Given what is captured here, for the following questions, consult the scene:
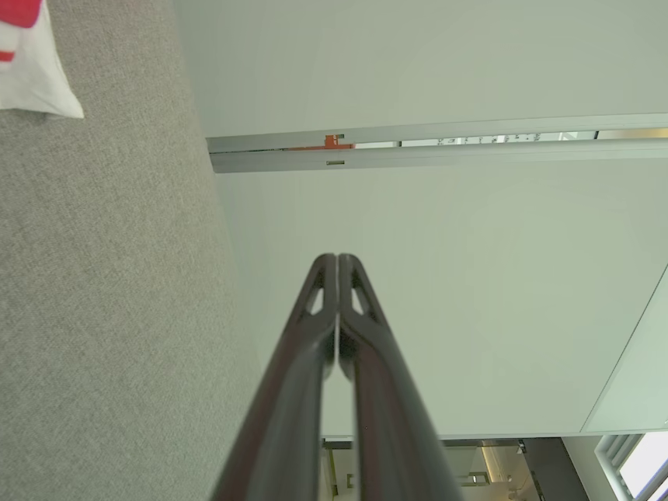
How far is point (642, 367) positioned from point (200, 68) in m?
1.313

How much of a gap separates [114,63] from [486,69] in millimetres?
606

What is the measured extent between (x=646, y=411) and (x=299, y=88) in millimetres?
1361

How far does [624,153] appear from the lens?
707 mm

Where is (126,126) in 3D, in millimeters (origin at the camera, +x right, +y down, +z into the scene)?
(-133, -80, 236)

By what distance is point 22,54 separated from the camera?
135 mm

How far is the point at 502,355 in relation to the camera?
3.315 ft

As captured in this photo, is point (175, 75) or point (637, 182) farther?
point (637, 182)

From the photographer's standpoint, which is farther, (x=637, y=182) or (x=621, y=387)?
(x=621, y=387)

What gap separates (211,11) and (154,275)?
1.752 ft

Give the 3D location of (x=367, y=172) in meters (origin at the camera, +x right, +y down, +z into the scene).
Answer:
(0.066, -0.155, 0.745)

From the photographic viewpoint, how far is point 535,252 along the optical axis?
839 mm

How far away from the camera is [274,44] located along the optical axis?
0.628m

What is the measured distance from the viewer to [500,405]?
44.32 inches

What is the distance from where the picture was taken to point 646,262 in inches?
33.38

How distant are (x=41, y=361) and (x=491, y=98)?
28.43 inches

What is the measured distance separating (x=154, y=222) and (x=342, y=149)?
0.510m

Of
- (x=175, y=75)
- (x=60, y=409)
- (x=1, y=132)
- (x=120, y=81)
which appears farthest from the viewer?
(x=175, y=75)

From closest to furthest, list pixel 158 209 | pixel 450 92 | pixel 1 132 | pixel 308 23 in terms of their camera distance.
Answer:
pixel 1 132, pixel 158 209, pixel 308 23, pixel 450 92

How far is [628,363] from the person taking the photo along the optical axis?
1027 millimetres

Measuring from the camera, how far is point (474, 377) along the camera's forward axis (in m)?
1.062

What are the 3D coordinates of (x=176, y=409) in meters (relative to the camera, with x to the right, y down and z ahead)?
(-0.123, 0.124, 0.292)

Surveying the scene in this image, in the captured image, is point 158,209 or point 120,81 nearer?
point 120,81
